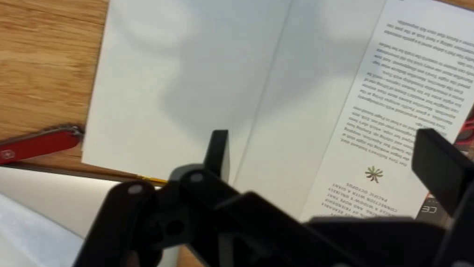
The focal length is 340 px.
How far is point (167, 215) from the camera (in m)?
0.11
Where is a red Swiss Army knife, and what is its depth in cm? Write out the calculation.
Location: (32, 147)
Opposite edges: (27, 133), (33, 157)
Apparent size = √((33 - 27)² + (157 - 133)²) = 25 px
Physical size ≈ 2.4 cm
Distance from the camera = focal length · physical size / apparent size = 340 · 2.4 / 25 = 32.6 cm
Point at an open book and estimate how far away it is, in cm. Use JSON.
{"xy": [291, 85], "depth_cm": 33.7}
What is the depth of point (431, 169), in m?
0.14
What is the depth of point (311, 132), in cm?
34.4
